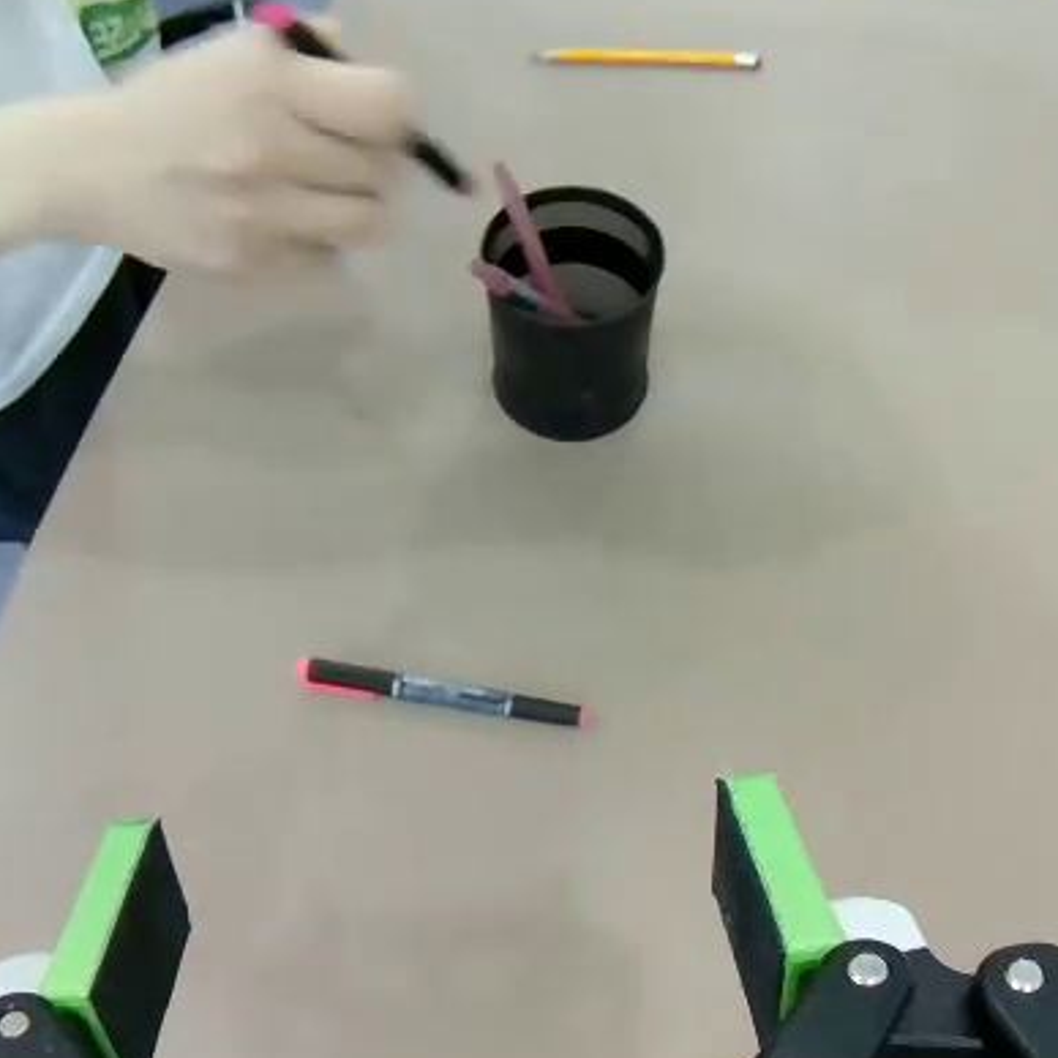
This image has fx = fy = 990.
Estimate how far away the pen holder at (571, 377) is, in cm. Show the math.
Actual size ≈ 12.6 cm
Edges: (556, 440), (588, 188)
Size in the image = √((588 − 556)² + (440 − 188)²) = 254 px
Depth = focal length × actual size ÷ size in the image = 990 × 12.6 ÷ 254 = 49.1 cm
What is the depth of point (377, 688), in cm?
45.2
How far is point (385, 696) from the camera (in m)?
0.455
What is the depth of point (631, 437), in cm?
49.8
